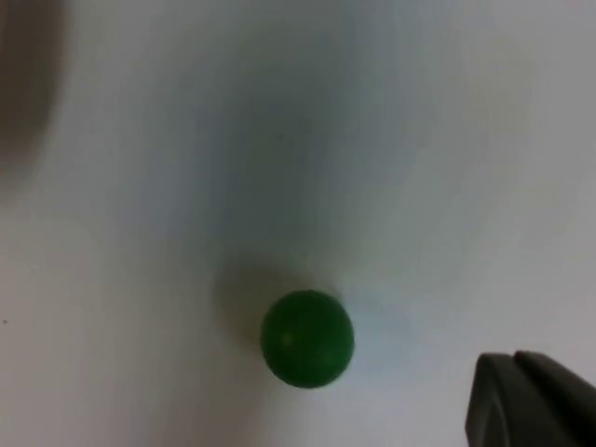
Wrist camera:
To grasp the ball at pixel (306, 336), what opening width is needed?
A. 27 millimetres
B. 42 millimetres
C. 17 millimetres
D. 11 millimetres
B

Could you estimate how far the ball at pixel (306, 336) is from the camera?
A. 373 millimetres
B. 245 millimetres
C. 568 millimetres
B

